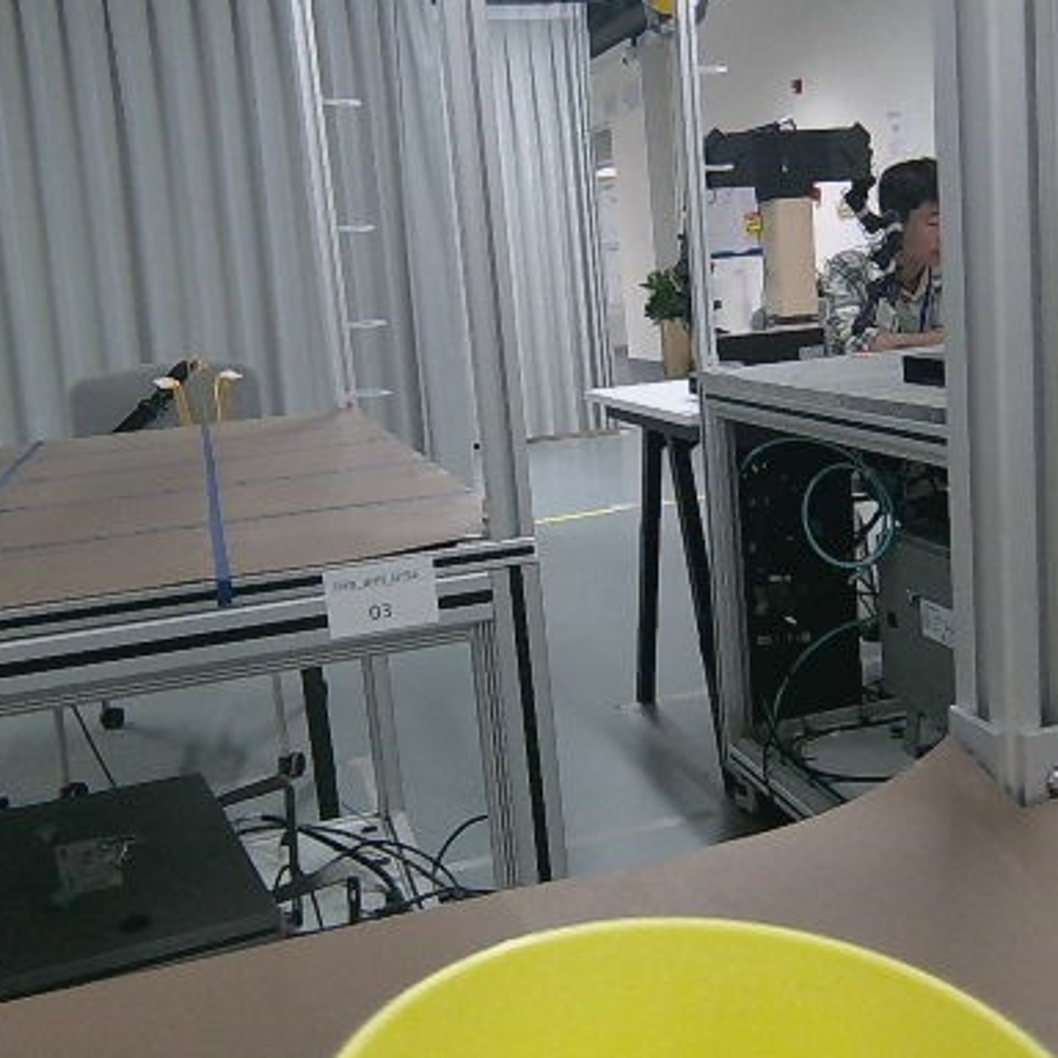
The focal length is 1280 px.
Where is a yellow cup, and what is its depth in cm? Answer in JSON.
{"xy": [635, 1034], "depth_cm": 20.2}
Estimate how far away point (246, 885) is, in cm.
144.0
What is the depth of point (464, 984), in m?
0.19
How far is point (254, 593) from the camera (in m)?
0.91
